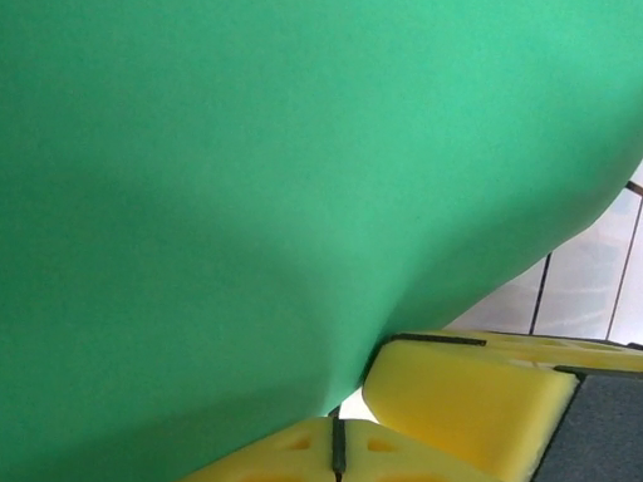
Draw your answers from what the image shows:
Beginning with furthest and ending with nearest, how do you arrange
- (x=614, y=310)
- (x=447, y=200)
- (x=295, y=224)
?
(x=614, y=310), (x=447, y=200), (x=295, y=224)

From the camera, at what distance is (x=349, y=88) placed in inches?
3.16

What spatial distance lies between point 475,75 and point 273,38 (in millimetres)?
47

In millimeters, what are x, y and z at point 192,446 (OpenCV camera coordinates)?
(-19, 31, 74)

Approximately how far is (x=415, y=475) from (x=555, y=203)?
97 millimetres

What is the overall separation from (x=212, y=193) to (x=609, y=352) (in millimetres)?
99

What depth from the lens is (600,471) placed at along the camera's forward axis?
8.3 cm

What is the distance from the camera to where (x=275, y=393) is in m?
0.085

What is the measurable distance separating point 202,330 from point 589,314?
0.206 meters

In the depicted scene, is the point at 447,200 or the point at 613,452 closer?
the point at 613,452

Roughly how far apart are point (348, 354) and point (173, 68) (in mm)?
62

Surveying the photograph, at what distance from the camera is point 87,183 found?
0.188ft

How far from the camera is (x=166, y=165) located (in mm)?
63

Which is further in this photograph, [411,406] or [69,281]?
[411,406]

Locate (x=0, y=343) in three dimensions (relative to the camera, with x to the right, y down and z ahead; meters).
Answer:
(-0.035, 0.011, 0.054)

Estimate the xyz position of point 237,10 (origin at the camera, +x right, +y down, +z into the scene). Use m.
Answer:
(-0.011, -0.030, 0.065)

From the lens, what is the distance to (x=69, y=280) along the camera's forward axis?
58 millimetres

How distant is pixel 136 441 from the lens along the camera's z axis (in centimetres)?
6.6

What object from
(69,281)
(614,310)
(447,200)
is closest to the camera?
(69,281)

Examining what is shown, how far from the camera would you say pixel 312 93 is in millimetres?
76

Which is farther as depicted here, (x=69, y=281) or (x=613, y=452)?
(x=613, y=452)

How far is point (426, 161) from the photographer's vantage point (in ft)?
0.318

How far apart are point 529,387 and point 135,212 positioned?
0.070 m
